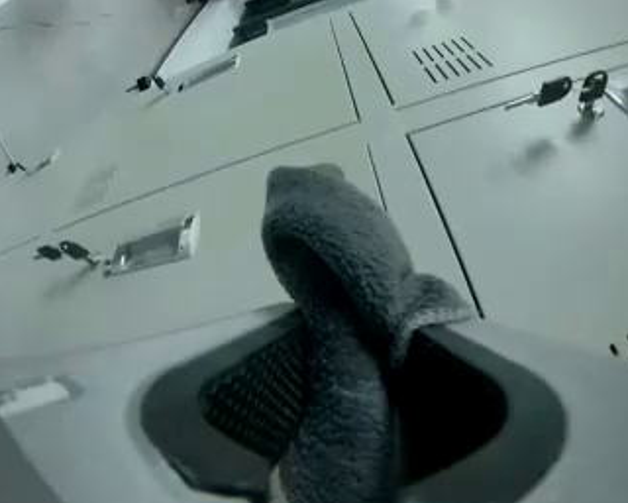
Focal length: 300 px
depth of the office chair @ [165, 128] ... no office chair in this image
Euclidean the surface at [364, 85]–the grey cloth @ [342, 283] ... 22 cm
